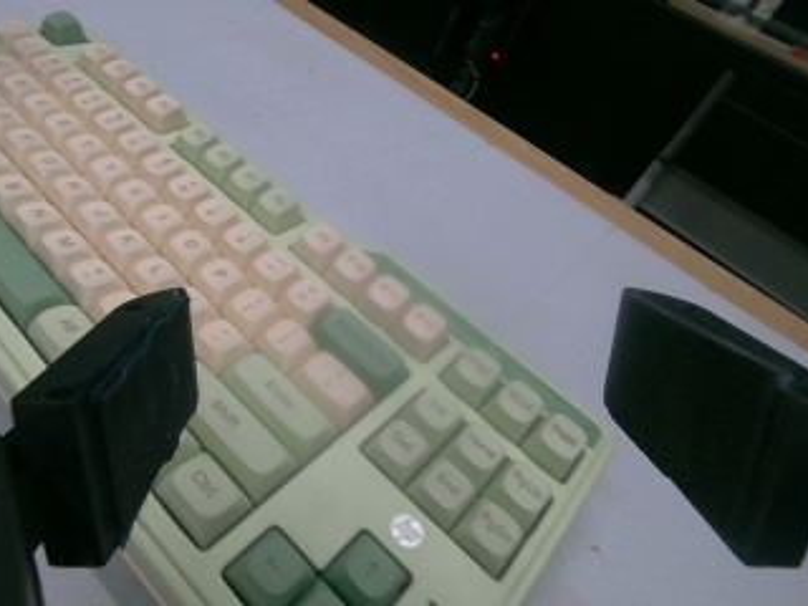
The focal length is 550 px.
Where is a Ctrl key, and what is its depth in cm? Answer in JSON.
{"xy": [203, 498], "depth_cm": 15.1}
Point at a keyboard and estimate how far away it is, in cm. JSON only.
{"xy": [380, 475], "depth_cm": 17.6}
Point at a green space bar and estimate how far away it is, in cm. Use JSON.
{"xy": [26, 291], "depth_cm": 18.1}
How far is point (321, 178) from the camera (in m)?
0.339
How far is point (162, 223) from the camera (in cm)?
22.0
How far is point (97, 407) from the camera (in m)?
0.065
